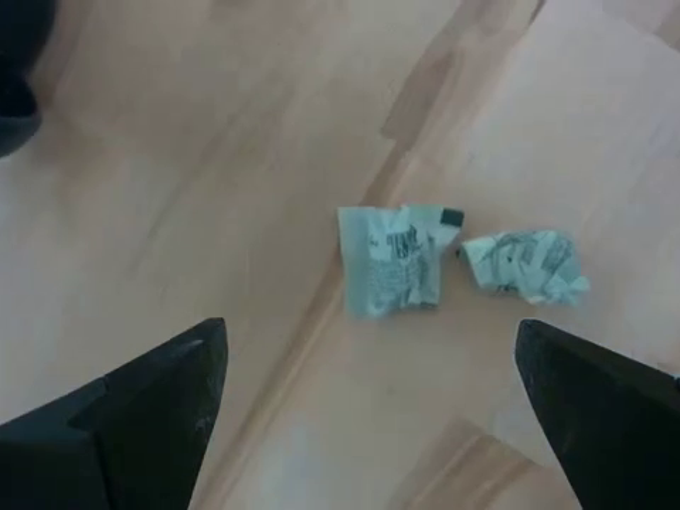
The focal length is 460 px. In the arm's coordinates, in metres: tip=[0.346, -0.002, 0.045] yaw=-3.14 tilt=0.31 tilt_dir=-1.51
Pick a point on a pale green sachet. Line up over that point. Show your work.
Pale green sachet: at (395, 240)
Spot straight below the gripper: (365, 309)
Error right in the image ~ 0.010 m
Error up in the image ~ 0.024 m
Image right, in the arm's axes = (cos(yaw), sin(yaw)) = (cos(-3.14), sin(-3.14)) = (-1.000, -0.002)
Image up, in the arm's axes = (-sin(yaw), cos(yaw)) = (0.002, -1.000)
Move = error right * image right + error up * image up = 0.010 * (-1.000, -0.002) + 0.024 * (0.002, -1.000) = (-0.010, -0.024) m
New position = tip + move = (0.346, -0.002) + (-0.010, -0.024) = (0.336, -0.026) m
Distance to move = sqrt((-0.010)**2 + (-0.024)**2) = 0.026 m
Lined up to begin with (within 0.02 m)? 0.026 >= 0.02, so no
